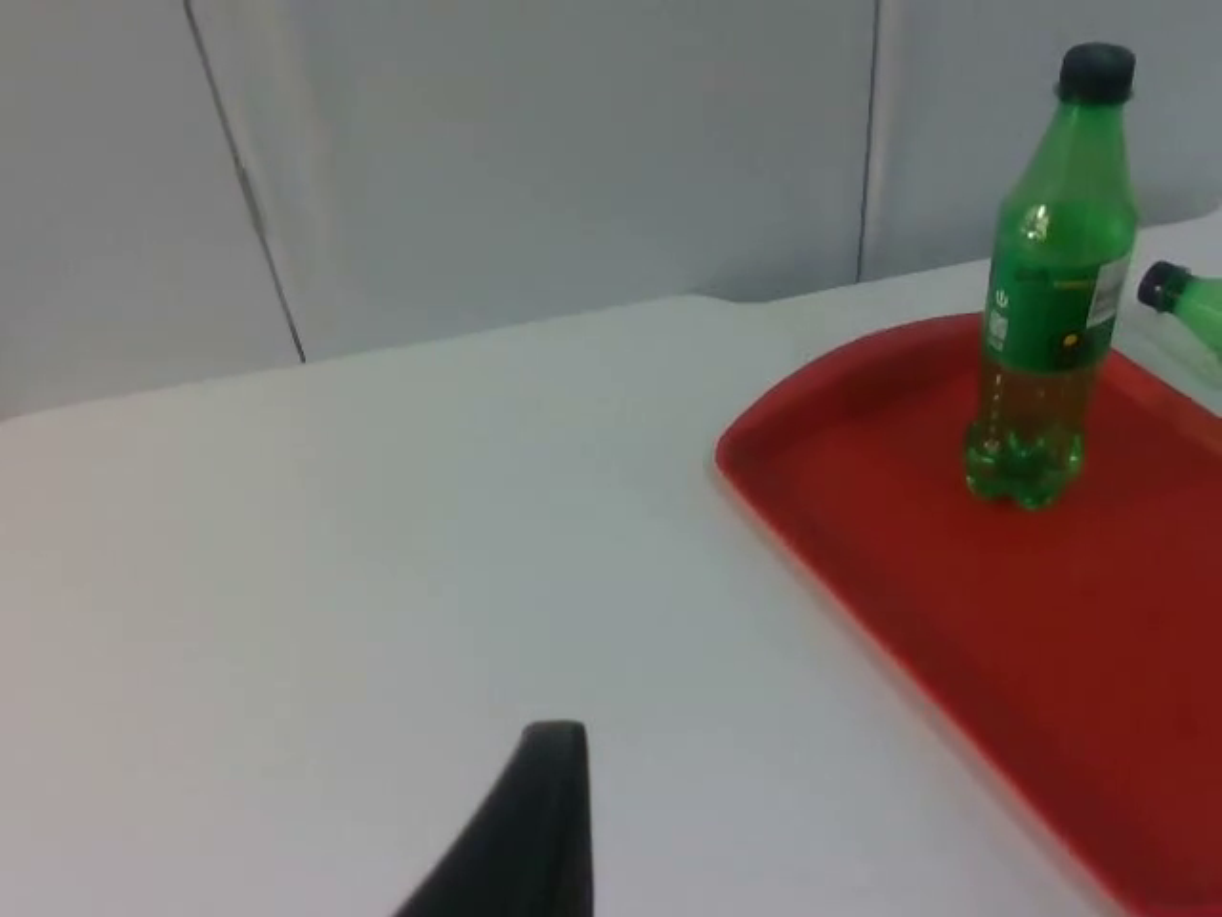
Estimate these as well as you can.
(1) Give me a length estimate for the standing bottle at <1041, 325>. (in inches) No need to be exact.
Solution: about 9 in
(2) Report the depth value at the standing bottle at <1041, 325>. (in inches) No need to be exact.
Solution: about 22 in
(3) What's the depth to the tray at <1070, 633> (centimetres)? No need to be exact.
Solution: about 57 cm
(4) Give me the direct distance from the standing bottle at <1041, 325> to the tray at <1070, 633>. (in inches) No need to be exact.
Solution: about 6 in
